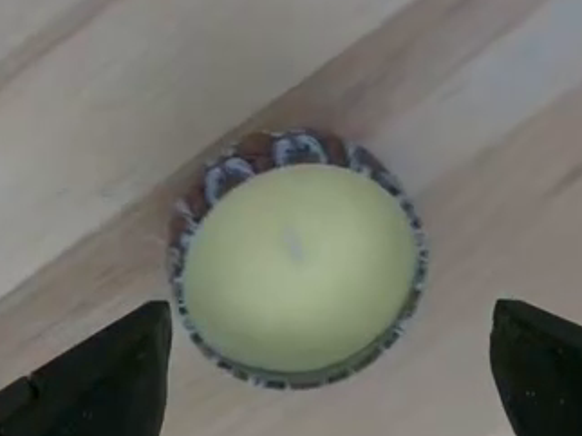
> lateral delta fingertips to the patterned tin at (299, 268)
left: 0.003 meters
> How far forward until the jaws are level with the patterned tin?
0.031 meters
